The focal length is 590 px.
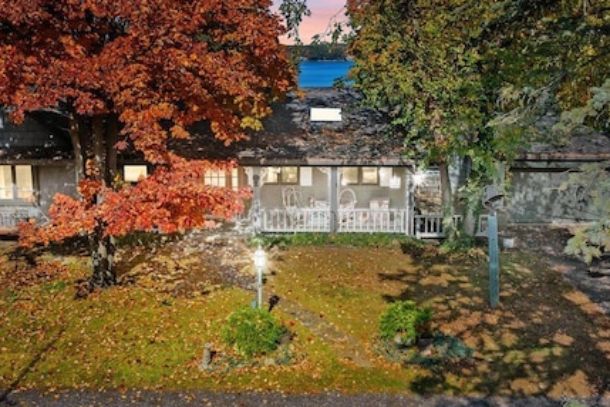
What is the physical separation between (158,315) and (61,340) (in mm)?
2434

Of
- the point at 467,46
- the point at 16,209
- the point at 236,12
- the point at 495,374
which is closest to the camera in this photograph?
the point at 495,374

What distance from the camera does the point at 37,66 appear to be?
1336cm

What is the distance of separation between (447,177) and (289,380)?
11861 millimetres

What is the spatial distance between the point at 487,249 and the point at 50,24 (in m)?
15.8

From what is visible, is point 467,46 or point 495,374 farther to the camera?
point 467,46

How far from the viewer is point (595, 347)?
1359 cm

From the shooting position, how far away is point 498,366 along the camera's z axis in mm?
12738

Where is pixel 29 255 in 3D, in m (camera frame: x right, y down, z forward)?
(-9.59, 1.80, 20.30)

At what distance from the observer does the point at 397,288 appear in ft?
57.7

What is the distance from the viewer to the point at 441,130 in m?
18.5

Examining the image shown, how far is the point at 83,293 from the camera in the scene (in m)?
16.6

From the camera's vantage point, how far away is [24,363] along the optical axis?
1274 cm

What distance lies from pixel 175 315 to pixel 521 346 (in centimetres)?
854

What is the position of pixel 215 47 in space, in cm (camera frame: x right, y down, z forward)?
(-245, -426, 1587)

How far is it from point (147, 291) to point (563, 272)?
1296cm

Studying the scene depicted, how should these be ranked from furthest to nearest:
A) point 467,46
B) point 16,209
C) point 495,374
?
point 16,209 > point 467,46 > point 495,374

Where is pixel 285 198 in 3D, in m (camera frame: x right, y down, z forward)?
(-0.85, -0.22, 24.89)

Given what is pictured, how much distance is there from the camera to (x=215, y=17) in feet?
48.0

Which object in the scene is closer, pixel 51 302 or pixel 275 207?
pixel 51 302

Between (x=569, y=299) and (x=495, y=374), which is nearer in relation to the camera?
(x=495, y=374)

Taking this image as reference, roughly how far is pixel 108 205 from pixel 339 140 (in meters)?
10.7

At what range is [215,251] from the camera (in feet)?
68.6
